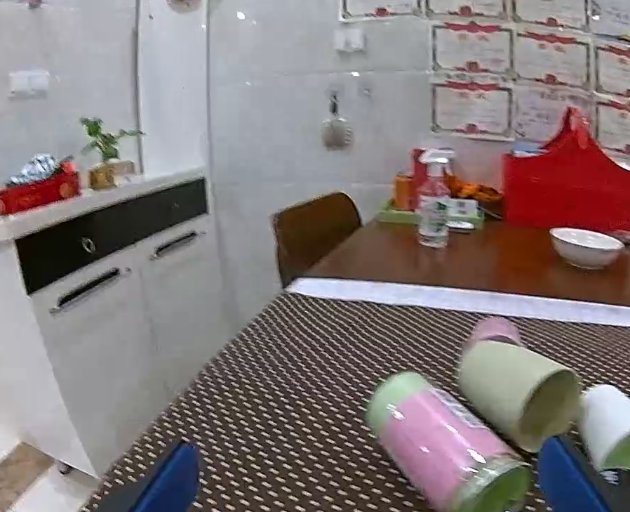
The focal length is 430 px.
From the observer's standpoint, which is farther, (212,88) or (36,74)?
(212,88)

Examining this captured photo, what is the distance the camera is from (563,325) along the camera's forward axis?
1.796 ft

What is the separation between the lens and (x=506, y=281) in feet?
2.40

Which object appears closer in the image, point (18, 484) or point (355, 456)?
point (355, 456)

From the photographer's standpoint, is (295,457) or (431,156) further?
(431,156)

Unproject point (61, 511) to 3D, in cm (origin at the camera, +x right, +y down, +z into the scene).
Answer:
(-91.7, 82.1, 110.9)

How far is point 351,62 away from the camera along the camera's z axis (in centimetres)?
142.7

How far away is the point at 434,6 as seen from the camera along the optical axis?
1.27 m

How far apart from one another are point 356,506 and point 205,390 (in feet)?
0.75

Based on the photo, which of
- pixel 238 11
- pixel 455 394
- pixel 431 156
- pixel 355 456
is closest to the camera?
pixel 355 456

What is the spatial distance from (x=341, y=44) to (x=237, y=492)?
1.47 m

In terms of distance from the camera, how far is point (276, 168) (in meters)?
1.63

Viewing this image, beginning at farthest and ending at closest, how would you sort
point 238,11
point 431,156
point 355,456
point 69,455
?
1. point 238,11
2. point 69,455
3. point 431,156
4. point 355,456

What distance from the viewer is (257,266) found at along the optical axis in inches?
70.02

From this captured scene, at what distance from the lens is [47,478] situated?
125.7cm

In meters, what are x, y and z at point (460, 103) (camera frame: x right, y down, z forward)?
(0.471, -0.528, 1.339)

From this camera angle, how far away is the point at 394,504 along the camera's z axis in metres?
0.29

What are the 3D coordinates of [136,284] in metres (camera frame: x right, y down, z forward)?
(-0.597, 0.076, 1.355)

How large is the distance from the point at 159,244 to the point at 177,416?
3.761 ft

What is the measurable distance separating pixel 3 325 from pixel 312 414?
113.1 centimetres

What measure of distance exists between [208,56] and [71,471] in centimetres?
168.5

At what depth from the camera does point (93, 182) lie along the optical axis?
129.4 centimetres

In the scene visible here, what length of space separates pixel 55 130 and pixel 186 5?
72.2 centimetres
